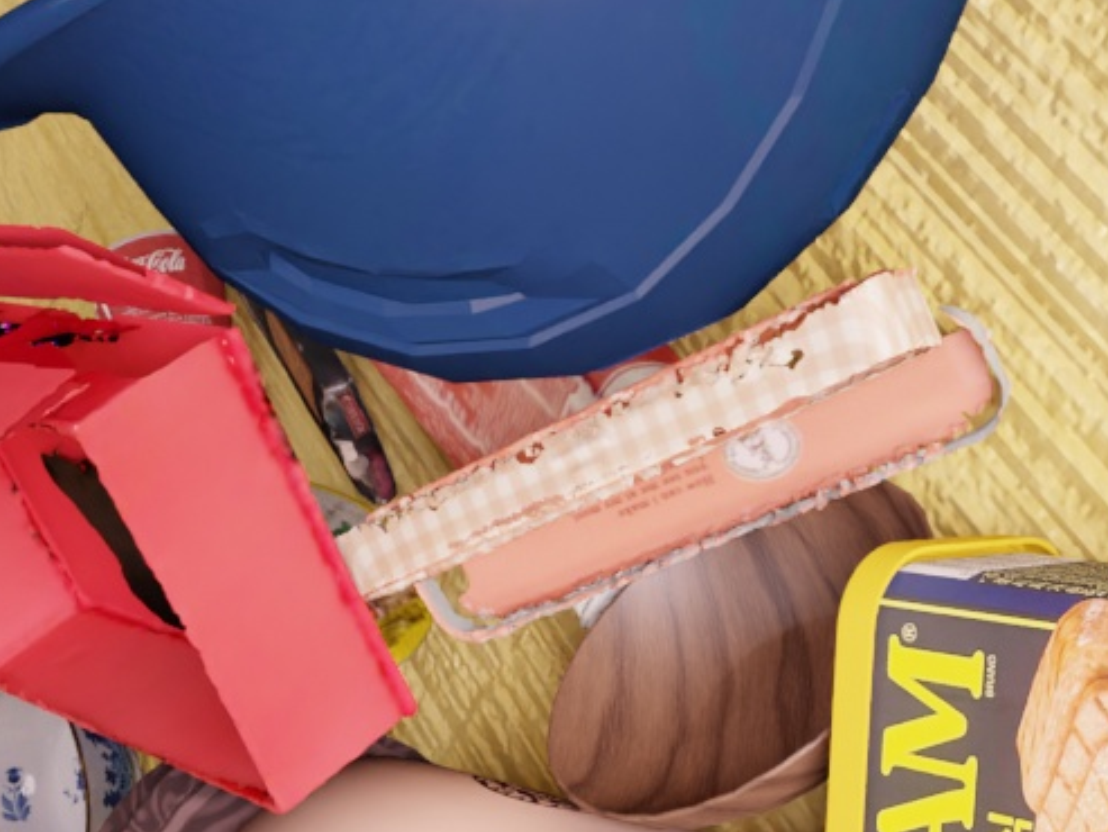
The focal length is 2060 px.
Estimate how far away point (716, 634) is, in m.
0.539
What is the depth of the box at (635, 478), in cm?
55.6
